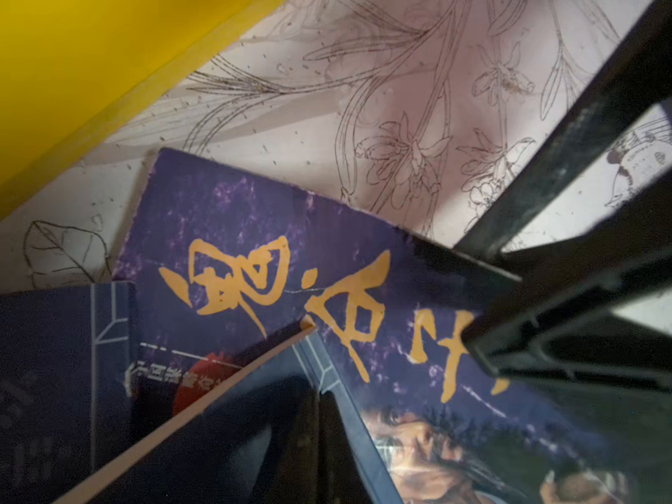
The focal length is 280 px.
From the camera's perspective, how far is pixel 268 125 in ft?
0.423

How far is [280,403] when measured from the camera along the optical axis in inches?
3.63

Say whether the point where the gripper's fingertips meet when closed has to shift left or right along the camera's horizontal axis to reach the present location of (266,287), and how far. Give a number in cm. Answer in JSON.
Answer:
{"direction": "left", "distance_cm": 2.1}

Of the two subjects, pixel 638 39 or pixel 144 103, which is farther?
pixel 144 103

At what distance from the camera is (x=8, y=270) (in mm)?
100

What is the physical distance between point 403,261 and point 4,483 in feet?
0.453

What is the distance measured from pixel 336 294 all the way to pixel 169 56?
11.6cm

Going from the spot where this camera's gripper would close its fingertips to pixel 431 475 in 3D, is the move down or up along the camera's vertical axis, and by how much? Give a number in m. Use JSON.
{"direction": "down", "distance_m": 0.029}

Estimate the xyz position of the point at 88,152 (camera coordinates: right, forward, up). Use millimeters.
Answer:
(-102, 110, 39)

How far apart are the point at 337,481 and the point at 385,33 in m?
0.180

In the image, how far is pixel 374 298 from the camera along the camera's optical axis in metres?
0.113

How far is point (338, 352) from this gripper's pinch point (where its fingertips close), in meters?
0.019

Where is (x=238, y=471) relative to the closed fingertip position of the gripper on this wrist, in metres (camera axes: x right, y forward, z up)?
(-0.023, -0.015, -0.011)

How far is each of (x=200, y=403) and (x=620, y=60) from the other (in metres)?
0.137

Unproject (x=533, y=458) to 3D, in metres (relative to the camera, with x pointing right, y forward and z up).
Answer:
(0.075, 0.115, -0.074)

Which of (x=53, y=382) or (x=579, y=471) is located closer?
(x=53, y=382)

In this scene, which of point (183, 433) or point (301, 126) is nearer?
point (183, 433)

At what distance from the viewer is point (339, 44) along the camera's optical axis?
14.2 cm

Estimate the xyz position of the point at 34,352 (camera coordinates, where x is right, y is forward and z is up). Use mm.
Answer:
(-91, 81, -29)

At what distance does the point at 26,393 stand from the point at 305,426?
0.082 m

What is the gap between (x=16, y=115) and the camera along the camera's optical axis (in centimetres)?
9.8

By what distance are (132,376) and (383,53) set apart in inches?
6.84

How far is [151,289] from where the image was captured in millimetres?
99

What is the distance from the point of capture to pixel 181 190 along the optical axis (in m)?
0.107

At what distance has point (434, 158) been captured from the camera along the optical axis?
147mm
